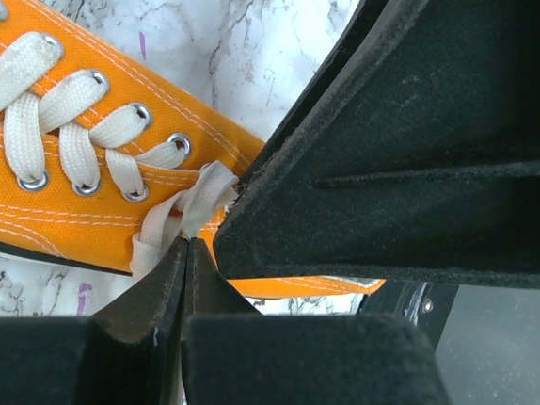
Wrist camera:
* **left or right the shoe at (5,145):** Left.
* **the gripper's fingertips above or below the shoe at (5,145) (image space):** Below.
